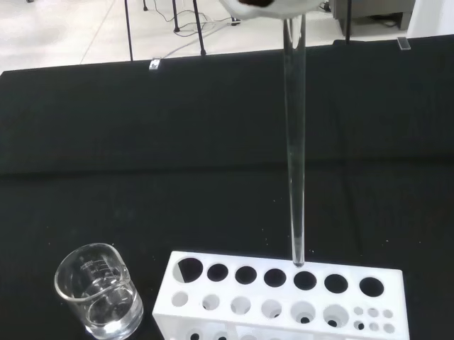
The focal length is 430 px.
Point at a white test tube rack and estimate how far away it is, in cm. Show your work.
Position in the image: (284, 295)
Edge pixels: (157, 295), (404, 295)
Size in the image = 404 − 157 = 247 px
Physical size ≈ 23.4 cm
Depth = focal length × physical size ÷ size in the image = 430 × 23.4 ÷ 247 = 40.7 cm
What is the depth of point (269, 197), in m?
0.618
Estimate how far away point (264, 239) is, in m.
0.568
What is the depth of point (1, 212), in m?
0.651
